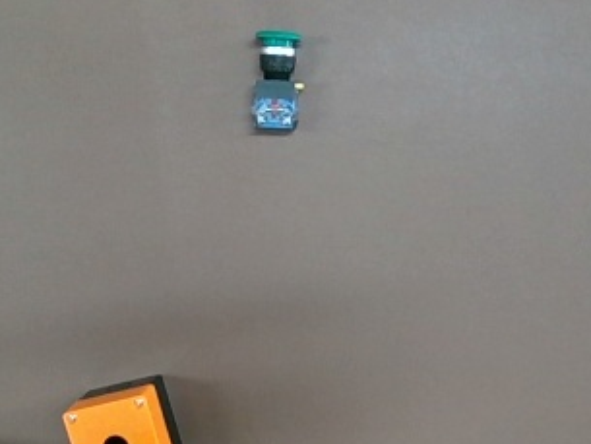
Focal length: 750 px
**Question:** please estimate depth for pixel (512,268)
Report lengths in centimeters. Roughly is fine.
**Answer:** Measured from the camera, pixel (512,268) is 65cm away.

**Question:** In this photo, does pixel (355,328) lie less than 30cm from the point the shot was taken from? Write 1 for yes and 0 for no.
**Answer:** 0

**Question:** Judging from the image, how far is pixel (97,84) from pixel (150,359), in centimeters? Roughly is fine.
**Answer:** Measured point to point, pixel (97,84) and pixel (150,359) are 24cm apart.

